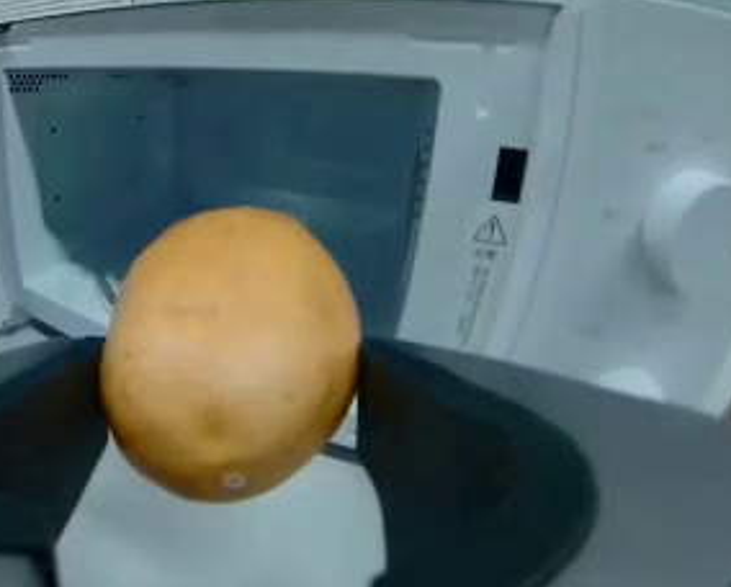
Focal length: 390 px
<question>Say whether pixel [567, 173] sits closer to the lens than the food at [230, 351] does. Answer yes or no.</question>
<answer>No</answer>
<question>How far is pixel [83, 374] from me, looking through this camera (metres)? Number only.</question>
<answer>0.073</answer>
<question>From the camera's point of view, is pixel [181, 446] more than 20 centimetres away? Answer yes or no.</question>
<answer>No</answer>
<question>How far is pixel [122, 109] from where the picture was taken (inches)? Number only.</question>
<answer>11.9</answer>
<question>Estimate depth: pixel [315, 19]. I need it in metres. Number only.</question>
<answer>0.132</answer>
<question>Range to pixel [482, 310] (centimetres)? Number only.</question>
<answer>18.7</answer>
